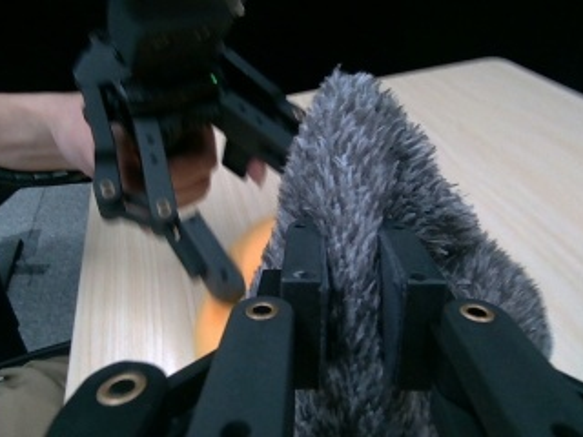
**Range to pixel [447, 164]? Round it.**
40 cm

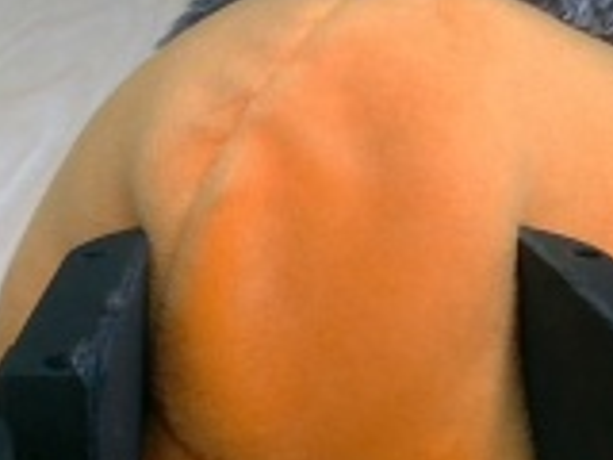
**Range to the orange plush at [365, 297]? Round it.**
9 cm

